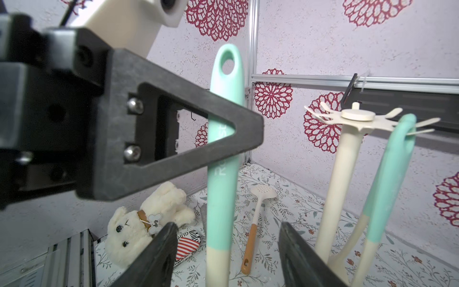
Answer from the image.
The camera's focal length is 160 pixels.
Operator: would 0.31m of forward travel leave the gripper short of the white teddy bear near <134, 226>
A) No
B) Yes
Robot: A)
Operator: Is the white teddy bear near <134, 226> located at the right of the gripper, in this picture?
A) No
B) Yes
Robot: A)
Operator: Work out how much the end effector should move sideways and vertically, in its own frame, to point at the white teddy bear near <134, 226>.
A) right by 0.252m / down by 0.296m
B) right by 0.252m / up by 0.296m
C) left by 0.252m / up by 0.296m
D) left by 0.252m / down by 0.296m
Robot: D)
